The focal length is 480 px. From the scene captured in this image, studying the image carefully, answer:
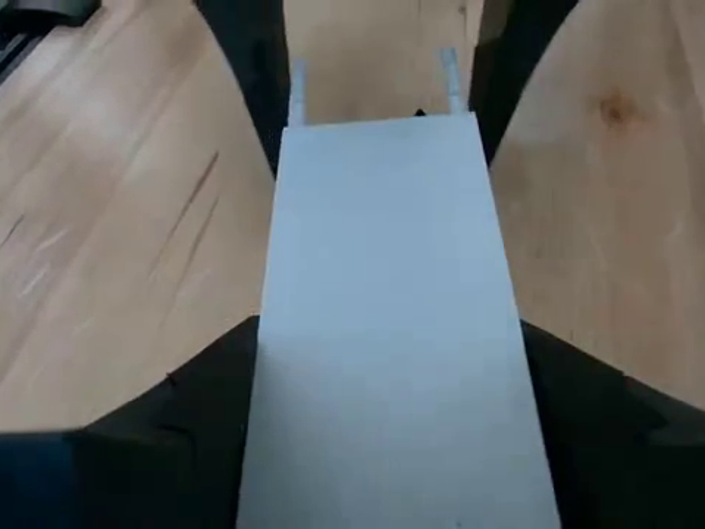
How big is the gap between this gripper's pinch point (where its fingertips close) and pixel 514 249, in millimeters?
64

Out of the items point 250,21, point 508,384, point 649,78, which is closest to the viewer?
point 508,384

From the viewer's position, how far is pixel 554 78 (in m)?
0.192

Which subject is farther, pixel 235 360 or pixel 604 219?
pixel 604 219

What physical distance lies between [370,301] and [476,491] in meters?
0.035

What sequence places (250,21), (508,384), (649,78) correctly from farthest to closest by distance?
(649,78) > (250,21) > (508,384)

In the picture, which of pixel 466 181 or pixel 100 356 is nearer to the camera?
pixel 466 181

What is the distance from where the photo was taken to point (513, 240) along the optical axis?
15.2 centimetres

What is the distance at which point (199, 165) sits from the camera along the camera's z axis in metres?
0.179

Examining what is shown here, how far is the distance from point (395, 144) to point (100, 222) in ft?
0.380

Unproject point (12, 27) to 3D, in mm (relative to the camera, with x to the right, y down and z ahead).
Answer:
(-182, -127, 248)

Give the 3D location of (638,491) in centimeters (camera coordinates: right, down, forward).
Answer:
(3.9, 3.1, 6.5)

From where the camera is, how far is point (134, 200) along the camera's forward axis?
0.562 feet

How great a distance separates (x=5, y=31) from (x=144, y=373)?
0.745 ft

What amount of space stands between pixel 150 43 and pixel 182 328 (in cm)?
15.7

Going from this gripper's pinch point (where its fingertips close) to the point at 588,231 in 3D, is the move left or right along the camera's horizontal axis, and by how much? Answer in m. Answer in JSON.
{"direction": "right", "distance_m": 0.067}

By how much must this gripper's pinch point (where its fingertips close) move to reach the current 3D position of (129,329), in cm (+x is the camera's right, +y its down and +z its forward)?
(-7.6, 0.1, 3.5)

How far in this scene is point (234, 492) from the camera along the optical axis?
3.13 inches

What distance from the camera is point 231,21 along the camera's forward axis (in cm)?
13.5

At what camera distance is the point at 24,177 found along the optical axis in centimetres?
18.3

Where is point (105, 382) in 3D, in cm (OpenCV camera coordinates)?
(-7.2, 3.4, 13.6)

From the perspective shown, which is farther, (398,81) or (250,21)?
(398,81)

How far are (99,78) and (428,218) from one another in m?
0.191

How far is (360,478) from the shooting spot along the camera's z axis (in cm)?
7.3

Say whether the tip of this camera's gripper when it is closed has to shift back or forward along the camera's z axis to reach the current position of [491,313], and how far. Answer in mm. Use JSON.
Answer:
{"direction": "back", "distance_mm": 24}

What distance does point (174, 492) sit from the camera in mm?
62

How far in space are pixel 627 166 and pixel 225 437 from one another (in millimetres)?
158
